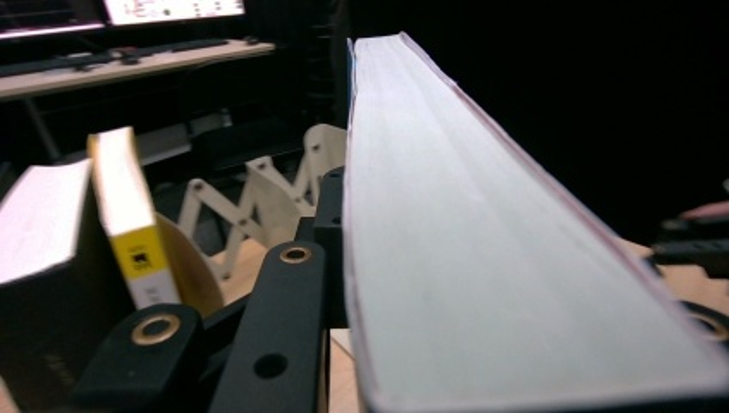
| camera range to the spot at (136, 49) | 1.56 meters. |
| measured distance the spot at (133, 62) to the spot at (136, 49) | 0.26 meters. |
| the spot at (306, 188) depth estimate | 0.40 meters. |
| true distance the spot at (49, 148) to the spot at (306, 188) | 1.63 meters. |
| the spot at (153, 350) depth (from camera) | 0.06 meters. |
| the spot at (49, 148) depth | 1.48 meters. |
